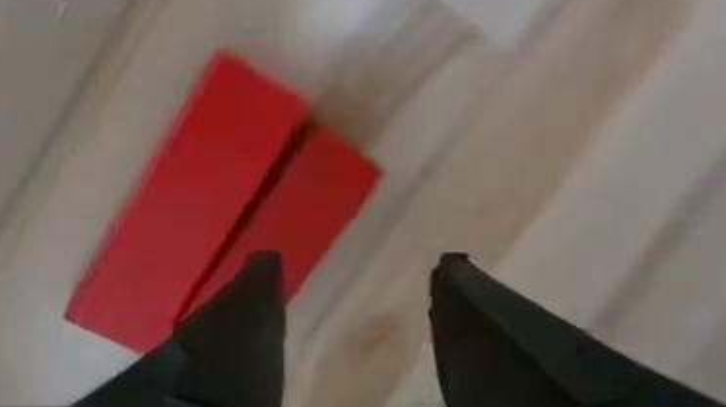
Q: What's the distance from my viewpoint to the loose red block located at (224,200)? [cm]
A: Looks like 17.8 centimetres.
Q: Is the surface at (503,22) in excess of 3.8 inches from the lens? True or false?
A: True.
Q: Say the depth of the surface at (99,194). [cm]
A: Roughly 18.3 centimetres.
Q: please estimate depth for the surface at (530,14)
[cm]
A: Depth: 19.8 centimetres.
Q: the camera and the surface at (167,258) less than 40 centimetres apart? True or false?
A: True.
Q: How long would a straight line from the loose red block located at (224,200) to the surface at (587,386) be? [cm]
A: My estimate is 12.9 centimetres.
